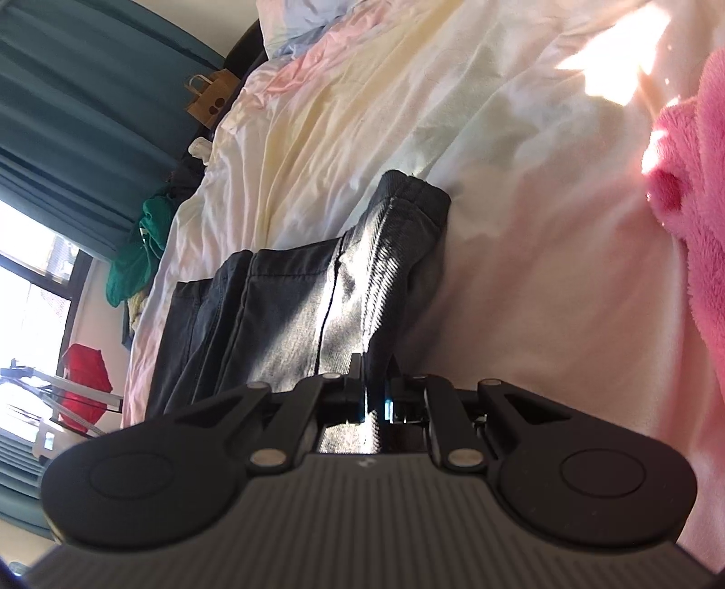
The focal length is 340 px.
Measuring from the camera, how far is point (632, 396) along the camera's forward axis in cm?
9.0

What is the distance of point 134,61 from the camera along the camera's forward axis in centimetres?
119.9

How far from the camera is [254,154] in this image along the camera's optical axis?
491mm

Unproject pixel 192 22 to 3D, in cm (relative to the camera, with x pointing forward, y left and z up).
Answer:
(124.9, 97.5, 143.9)

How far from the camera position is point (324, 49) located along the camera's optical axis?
489mm

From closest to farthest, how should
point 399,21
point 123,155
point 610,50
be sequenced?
1. point 610,50
2. point 399,21
3. point 123,155

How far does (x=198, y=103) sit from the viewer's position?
4.307 ft

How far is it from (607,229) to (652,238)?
0.021 meters

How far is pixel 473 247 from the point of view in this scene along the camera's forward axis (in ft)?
0.527

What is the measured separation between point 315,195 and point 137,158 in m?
1.634

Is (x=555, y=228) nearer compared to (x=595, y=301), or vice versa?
(x=595, y=301)

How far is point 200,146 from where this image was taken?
1.237 metres

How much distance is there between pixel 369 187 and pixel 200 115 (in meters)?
1.569

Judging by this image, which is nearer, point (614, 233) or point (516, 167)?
point (614, 233)

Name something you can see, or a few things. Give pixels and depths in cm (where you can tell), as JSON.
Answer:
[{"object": "green cloth", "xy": [140, 244]}, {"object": "paper bag", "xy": [212, 99], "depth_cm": 132.8}, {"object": "hem", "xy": [412, 194]}, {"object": "pink fluffy garment", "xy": [688, 226]}, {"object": "black pants", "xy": [290, 308], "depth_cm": 25.9}, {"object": "sheet", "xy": [362, 113], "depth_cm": 30.4}]

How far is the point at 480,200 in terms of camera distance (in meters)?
0.167

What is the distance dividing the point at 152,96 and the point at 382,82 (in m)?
1.764

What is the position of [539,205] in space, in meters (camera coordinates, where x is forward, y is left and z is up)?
(0.143, -0.081, 0.037)
